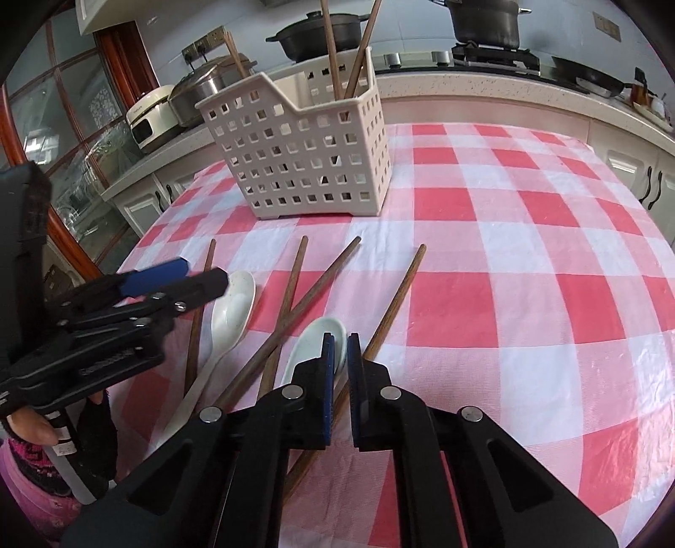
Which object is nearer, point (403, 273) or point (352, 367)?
point (352, 367)

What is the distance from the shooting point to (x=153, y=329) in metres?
0.09

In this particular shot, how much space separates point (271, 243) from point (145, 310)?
159mm

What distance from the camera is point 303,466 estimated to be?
0.11 meters

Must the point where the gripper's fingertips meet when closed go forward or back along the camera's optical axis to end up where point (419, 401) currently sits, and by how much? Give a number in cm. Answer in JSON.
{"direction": "back", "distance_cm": 5.5}

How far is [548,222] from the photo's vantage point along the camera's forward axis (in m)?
0.17

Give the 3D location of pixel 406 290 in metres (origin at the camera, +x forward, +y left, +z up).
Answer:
(0.169, -0.045, -0.007)

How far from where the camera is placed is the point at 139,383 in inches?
6.60

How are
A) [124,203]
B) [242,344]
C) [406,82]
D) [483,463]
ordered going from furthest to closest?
1. [124,203]
2. [406,82]
3. [242,344]
4. [483,463]

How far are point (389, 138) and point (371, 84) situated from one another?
206 millimetres

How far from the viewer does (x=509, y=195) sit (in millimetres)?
209

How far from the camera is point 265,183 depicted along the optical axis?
0.23 meters

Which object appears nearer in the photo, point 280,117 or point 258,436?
point 258,436

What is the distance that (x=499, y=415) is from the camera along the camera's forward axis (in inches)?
4.03

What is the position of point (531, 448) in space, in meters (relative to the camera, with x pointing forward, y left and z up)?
(0.083, -0.098, -0.086)

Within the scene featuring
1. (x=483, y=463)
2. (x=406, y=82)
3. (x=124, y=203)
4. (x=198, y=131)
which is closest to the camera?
(x=483, y=463)

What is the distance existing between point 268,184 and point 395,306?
166 millimetres

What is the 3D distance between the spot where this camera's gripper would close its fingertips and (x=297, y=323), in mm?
53

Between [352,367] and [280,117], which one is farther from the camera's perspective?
[280,117]

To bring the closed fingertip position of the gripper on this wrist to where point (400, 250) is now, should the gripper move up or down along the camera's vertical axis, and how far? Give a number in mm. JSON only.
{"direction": "up", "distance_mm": 59}

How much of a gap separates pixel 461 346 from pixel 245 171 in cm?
23.5

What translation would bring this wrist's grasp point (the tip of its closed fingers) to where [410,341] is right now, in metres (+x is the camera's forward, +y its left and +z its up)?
(0.017, -0.040, 0.000)

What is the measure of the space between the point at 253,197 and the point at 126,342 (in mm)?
207

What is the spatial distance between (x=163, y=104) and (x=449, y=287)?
1.12 m

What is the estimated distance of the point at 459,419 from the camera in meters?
0.07

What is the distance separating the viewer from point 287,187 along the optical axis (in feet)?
0.76

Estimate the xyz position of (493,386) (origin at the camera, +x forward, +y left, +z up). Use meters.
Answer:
(0.113, -0.083, -0.058)
